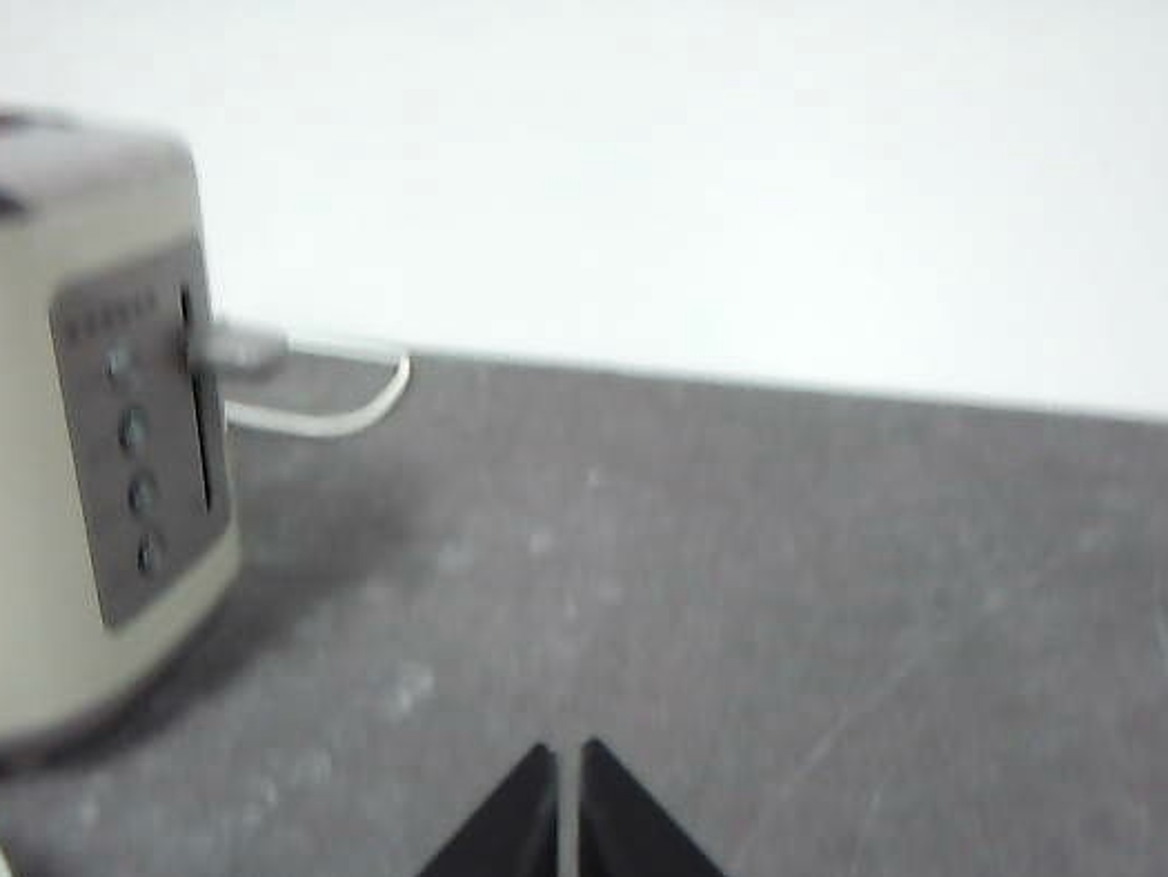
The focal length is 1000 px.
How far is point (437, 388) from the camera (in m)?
0.677
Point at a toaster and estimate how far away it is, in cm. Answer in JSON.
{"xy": [38, 528], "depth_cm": 28.7}
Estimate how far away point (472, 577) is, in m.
0.453
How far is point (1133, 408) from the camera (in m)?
0.686
